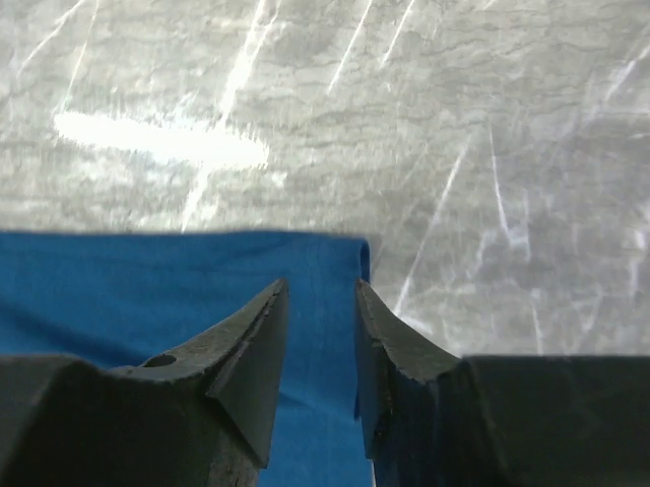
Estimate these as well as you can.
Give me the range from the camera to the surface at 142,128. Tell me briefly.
The surface at 142,128 lies at roughly 7.7 in from the camera.
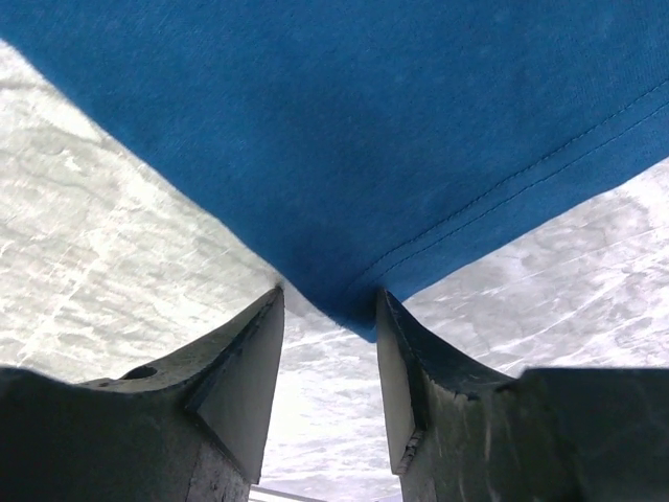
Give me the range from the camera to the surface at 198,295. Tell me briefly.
The surface at 198,295 lies at roughly 5.8 in from the camera.
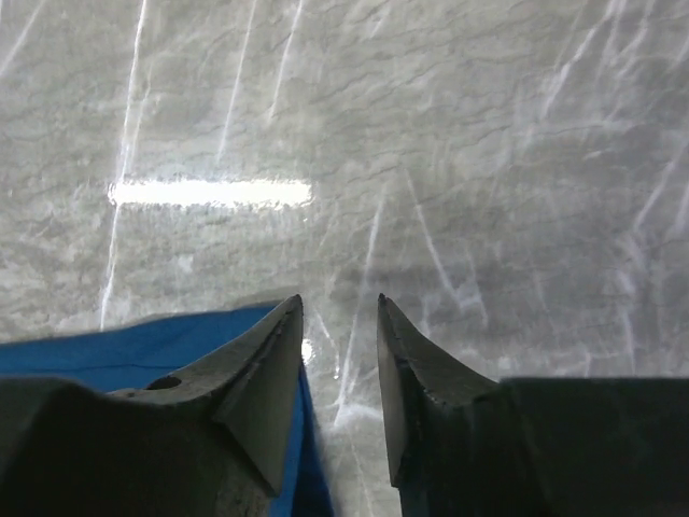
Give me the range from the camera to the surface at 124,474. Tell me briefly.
The surface at 124,474 lies at roughly 1.8 in from the camera.
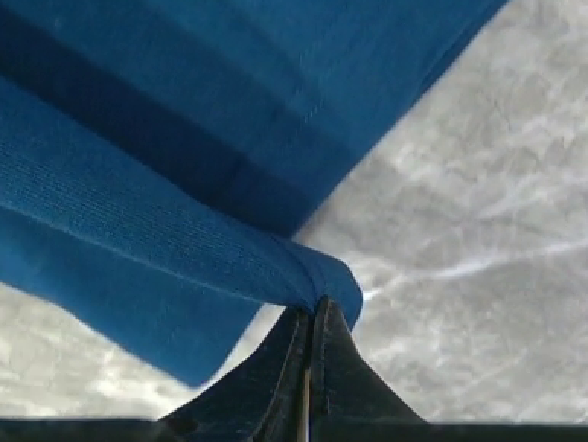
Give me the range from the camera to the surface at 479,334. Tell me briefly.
The surface at 479,334 lies at roughly 8.5 in from the camera.
